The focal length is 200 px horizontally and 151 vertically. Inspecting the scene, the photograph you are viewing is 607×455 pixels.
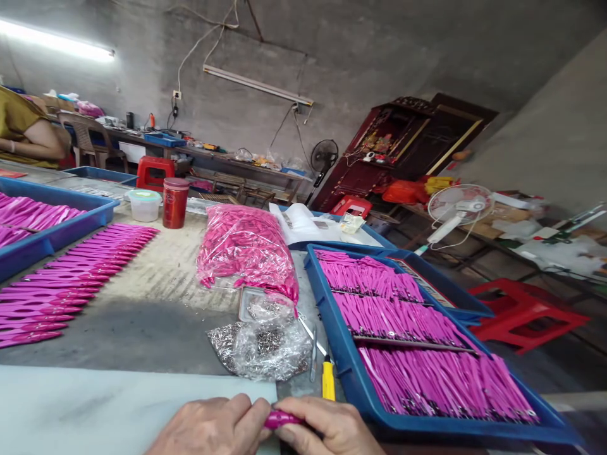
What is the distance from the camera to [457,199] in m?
1.922

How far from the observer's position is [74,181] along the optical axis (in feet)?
1.830

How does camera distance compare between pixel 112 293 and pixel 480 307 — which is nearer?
pixel 112 293

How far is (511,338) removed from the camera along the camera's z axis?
5.055 ft

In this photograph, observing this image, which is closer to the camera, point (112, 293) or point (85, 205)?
point (112, 293)

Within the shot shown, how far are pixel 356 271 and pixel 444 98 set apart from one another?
2837 millimetres

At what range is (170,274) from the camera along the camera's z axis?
373mm

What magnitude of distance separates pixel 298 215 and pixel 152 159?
1.926m

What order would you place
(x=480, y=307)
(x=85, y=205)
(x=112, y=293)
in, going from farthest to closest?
(x=480, y=307), (x=85, y=205), (x=112, y=293)

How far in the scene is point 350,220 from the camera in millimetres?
949

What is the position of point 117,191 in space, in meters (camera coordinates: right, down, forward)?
(-0.678, -0.176, 0.597)

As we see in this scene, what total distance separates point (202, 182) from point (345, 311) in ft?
9.057

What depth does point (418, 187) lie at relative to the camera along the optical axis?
2.563 meters

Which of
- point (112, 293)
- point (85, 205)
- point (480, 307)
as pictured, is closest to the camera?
point (112, 293)

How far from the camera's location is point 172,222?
51.6cm

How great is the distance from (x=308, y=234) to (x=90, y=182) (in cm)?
84.2

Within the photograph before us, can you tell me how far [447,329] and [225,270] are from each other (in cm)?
47.3

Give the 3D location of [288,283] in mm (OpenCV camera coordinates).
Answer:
(-36, 168, 445)

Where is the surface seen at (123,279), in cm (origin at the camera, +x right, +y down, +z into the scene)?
(-34.7, 13.6, 31.5)

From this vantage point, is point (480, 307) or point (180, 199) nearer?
point (180, 199)

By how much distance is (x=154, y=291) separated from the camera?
0.321 m

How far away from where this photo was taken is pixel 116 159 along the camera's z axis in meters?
1.988

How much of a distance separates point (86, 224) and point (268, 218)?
0.454 metres
